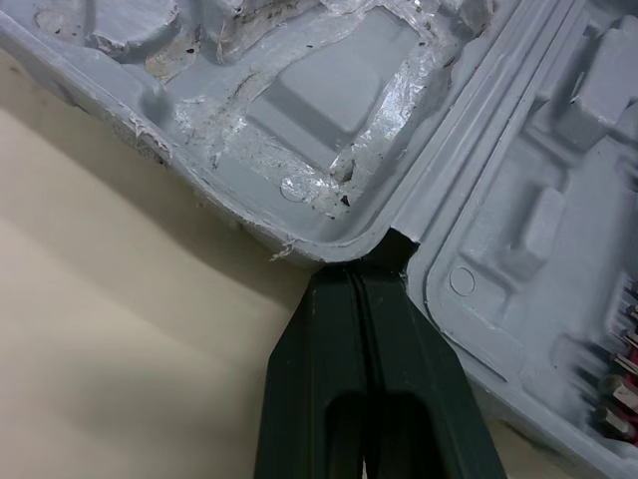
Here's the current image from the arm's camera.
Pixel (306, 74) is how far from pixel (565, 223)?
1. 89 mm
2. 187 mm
1
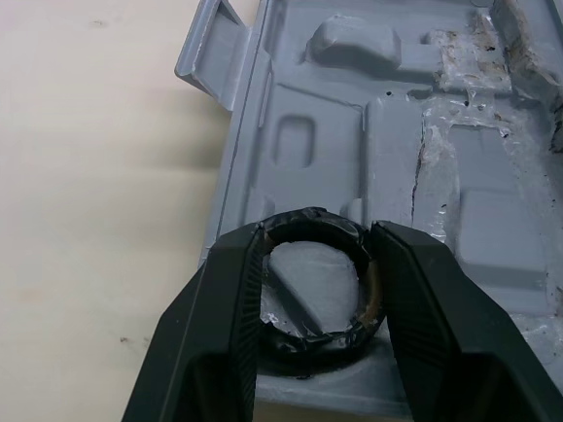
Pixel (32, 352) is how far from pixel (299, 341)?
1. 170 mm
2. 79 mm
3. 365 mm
2
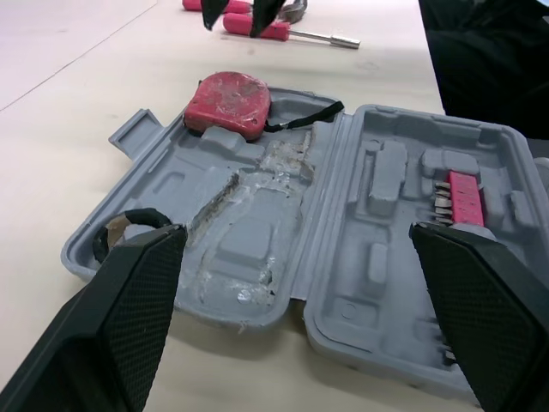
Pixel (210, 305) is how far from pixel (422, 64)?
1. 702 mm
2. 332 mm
2
